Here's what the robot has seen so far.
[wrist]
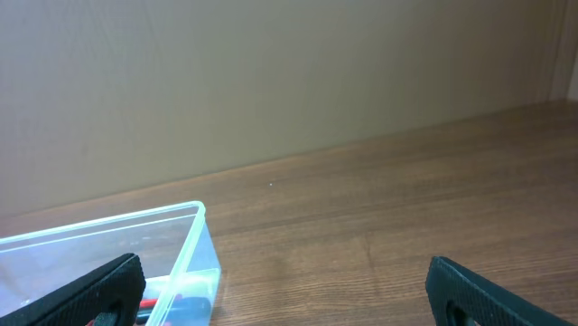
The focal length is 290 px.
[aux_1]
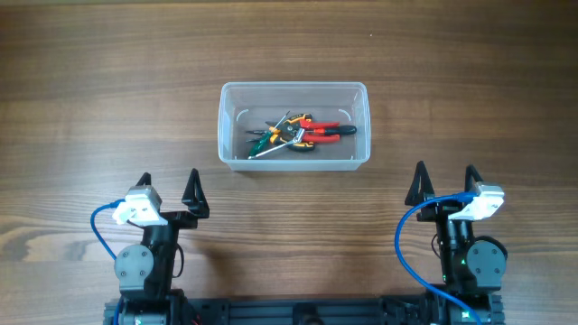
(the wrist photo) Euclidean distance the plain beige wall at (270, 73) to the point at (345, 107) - 6.5in
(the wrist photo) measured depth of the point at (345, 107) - 23.4in
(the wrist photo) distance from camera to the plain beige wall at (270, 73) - 22.2in
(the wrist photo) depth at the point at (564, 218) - 12.8in
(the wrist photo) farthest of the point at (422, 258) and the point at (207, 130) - The point at (207, 130)
